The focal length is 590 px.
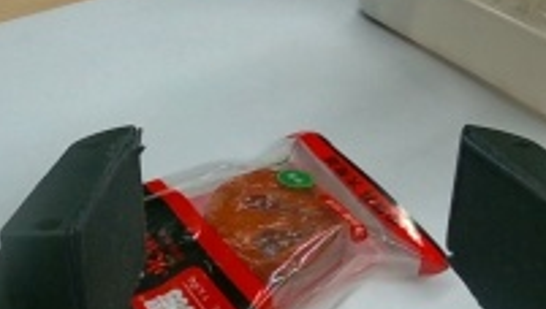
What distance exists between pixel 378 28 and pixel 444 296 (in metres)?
0.236

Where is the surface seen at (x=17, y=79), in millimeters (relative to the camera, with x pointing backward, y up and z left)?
(-338, 42, 146)

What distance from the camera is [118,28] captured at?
394 mm

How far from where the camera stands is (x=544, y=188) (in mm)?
85

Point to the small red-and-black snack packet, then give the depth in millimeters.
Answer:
(245, 266), 229 millimeters

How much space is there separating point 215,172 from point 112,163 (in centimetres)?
19.4

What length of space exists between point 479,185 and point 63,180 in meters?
0.067

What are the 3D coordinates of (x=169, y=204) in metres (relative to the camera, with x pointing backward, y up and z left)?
(-0.258, -0.022, 0.045)

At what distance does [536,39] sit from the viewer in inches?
13.64

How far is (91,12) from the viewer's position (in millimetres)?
405

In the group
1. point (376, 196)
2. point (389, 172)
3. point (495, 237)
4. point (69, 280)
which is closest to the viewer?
point (69, 280)

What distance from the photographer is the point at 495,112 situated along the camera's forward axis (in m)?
0.374

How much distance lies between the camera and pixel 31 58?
0.356 m

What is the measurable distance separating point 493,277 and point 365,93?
283mm

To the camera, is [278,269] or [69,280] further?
[278,269]

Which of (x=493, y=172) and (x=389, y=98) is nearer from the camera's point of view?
(x=493, y=172)

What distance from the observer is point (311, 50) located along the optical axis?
0.403 m

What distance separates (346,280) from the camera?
0.250 meters
